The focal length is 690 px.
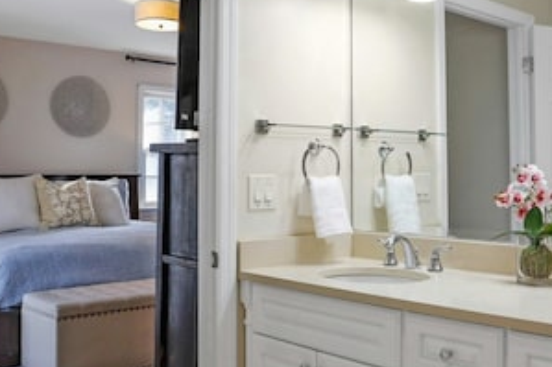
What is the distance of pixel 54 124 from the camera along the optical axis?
6823mm

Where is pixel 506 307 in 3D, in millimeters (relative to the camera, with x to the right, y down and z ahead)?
(558, 300, 1592)

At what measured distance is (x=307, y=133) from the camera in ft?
8.49

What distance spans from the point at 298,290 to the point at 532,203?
760 millimetres

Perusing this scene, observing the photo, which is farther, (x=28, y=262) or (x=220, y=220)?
(x=28, y=262)

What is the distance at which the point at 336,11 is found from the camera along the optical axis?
2.67 m

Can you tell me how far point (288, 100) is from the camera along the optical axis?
8.28 feet

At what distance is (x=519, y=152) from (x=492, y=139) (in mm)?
144

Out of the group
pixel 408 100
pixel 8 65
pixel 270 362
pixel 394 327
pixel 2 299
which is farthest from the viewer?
pixel 8 65

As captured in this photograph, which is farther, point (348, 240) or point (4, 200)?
point (4, 200)

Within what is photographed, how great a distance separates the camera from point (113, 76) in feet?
23.6

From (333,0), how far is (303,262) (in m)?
1.01

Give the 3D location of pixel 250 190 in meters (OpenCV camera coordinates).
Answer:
(-0.08, 0.03, 2.42)

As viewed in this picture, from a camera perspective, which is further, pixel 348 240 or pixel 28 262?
pixel 28 262

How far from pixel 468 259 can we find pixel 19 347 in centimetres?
312

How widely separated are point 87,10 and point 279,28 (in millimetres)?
3315

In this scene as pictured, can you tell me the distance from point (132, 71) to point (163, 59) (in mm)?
378

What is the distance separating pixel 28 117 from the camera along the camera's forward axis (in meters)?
6.67

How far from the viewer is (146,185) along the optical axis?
7.44 metres

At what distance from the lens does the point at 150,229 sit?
542 cm

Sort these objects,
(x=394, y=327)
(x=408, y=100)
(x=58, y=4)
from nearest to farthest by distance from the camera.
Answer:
(x=394, y=327) → (x=408, y=100) → (x=58, y=4)

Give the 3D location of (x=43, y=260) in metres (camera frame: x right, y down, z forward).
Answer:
(-1.38, 0.47, 4.45)

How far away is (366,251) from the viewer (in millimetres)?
2633
